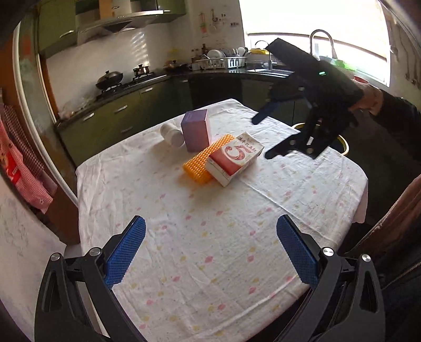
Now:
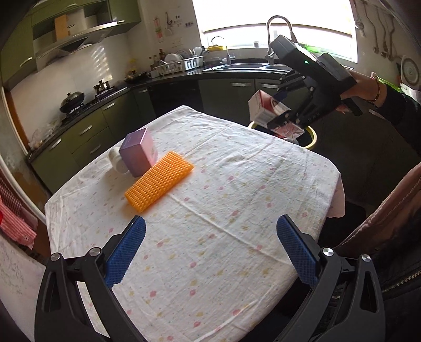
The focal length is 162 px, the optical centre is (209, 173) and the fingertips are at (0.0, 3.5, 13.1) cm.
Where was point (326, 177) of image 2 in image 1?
[357, 179]
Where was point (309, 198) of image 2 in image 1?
[345, 192]
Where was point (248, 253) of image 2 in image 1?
[300, 227]
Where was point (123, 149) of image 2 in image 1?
[186, 123]
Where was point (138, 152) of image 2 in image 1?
[201, 128]
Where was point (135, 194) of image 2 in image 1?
[195, 165]
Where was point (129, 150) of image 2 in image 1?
[192, 124]
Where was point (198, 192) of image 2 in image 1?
[255, 172]
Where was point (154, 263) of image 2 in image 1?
[212, 229]
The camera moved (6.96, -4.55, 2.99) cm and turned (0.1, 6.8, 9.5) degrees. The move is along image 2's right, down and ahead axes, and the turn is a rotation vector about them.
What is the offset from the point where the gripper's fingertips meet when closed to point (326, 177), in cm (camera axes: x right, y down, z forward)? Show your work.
Match in image 1: (357, 179)
Lens distortion: too large to triangulate
Depth by eye ≈ 25.3 cm
Right of the camera ≈ 22.5 cm
Down from the camera ≈ 0.8 cm
Offset = (right, down, depth) - fingertips = (22.5, 0.8, 25.3) - (0.0, 3.5, 13.1) = (22.5, -2.7, 12.2) cm
Would closing now pinch that exact spot? no
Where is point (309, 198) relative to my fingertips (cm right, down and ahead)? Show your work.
Match in image 1: (345, 192)
Lens distortion: too large to triangulate
Depth by eye ≈ 23.0 cm
Right of the camera ≈ 16.7 cm
Down from the camera ≈ 4.1 cm
Offset = (right, down, depth) - fingertips = (16.7, 4.1, 23.0) - (0.0, 3.5, 13.1) = (16.7, 0.6, 9.9) cm
Would closing now pinch that exact spot? no
